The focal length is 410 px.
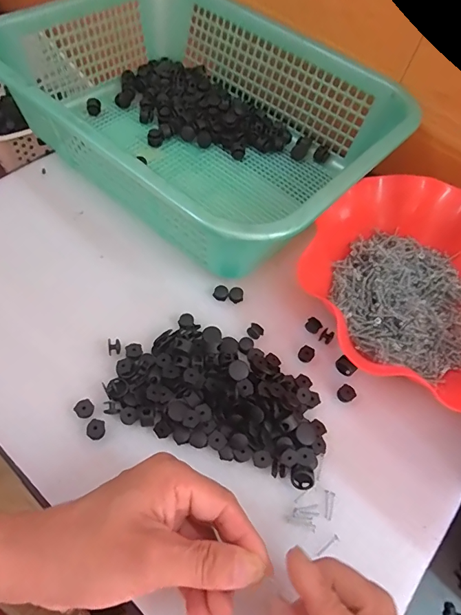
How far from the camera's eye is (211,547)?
217 millimetres

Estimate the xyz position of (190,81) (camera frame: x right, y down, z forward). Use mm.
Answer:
(-53, -295, 542)

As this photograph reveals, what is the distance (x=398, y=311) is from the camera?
0.367 m

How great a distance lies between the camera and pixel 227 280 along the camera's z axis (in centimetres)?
39.1

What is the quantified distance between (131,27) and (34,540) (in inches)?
22.88

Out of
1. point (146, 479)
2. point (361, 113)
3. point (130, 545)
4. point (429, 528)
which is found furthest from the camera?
point (361, 113)

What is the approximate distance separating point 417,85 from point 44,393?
1.534 feet

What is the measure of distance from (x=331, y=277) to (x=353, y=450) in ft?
0.506

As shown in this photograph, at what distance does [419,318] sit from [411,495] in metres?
0.144

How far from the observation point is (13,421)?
1.021ft

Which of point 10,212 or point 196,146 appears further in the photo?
point 196,146

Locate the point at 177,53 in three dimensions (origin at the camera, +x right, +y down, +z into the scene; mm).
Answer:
(-74, -348, 569)

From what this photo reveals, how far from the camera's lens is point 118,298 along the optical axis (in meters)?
0.384

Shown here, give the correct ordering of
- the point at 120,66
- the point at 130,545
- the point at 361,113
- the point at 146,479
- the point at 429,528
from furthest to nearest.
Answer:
the point at 120,66, the point at 361,113, the point at 429,528, the point at 146,479, the point at 130,545

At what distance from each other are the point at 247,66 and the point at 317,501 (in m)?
0.503

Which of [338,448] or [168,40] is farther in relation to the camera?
[168,40]

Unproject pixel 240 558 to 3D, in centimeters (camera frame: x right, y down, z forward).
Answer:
(0.5, 13.5, 21.7)

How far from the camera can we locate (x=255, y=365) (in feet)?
1.120

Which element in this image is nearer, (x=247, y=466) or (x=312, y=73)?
(x=247, y=466)

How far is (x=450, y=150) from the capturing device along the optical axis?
0.451m

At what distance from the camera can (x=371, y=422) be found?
338 mm

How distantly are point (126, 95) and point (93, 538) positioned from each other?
502 millimetres

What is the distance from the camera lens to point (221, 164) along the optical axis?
1.588 ft
